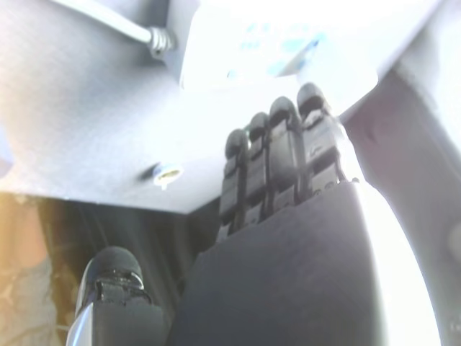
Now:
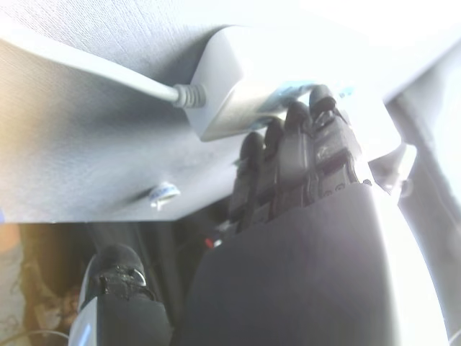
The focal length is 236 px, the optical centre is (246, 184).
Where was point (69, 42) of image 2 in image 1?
out of view
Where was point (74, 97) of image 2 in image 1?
[64, 45]
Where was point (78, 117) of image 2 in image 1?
[70, 68]
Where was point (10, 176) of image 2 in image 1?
[19, 135]
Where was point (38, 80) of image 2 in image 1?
[31, 24]
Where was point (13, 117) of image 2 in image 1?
[15, 65]
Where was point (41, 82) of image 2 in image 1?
[34, 27]
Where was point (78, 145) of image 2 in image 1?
[75, 102]
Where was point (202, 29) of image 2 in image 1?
out of view
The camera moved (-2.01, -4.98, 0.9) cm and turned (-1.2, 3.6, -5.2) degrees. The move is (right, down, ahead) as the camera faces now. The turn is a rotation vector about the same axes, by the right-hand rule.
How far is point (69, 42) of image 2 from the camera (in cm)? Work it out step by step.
Match in image 1: out of view, so can't triangulate
Estimated depth ≈ 8.8 cm
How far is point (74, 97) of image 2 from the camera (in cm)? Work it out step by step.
Match in image 1: (64, 45)
Lens distortion: small
Without the rotation = (64, 45) rotated by (1.2, -3.6, 5.2) degrees = (51, 13)
Disparity in y = 13 − 97 = -84 px
Pixels from centre = 13 − 184 = -171 px
Depth = (focal length × move down − pixels from centre × move ahead) / disparity = (236 × (-4.98) − (-171) × 0.9) / (-84) = (-1175.28 − (-153.9)) / (-84) = -1021.38 / (-84) = 12.2 cm
